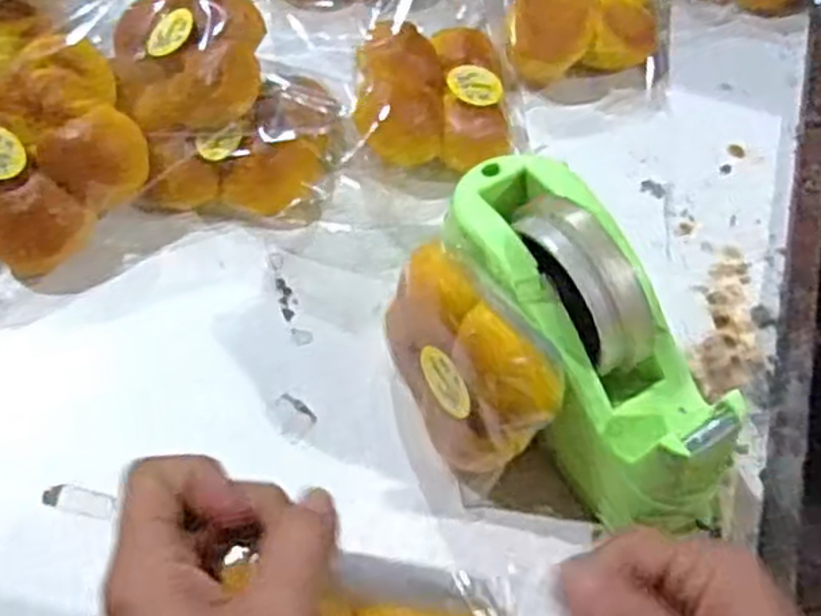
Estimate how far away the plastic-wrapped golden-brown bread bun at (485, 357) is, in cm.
46.7
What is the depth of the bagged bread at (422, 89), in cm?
60.8
